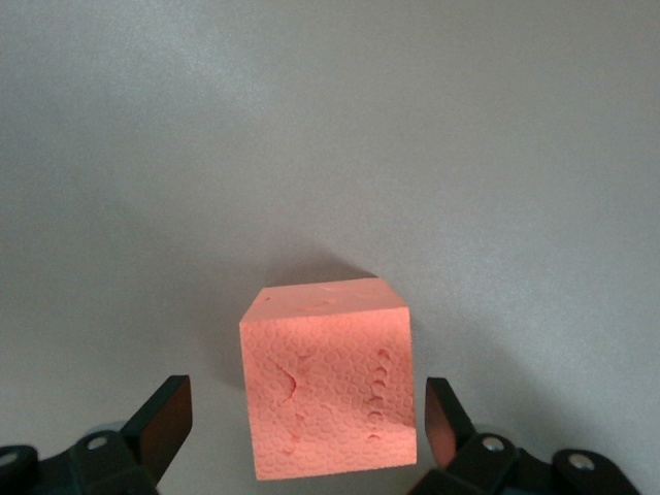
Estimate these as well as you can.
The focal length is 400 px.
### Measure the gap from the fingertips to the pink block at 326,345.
roughly 4.0 cm

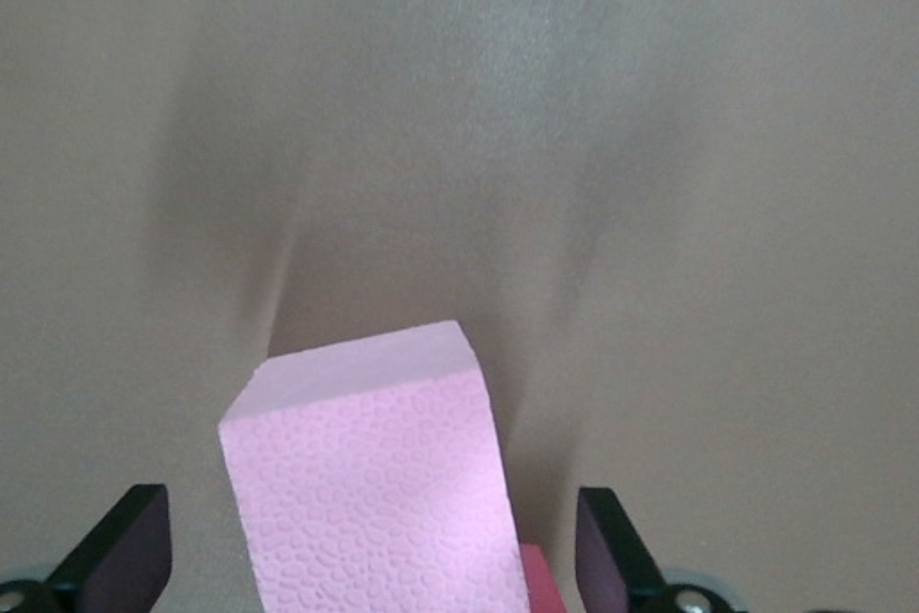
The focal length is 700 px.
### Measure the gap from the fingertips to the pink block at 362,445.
roughly 2.7 cm

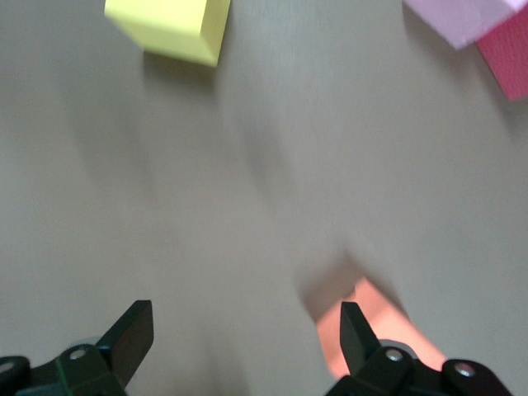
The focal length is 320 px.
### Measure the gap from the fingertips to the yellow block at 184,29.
roughly 17.8 cm

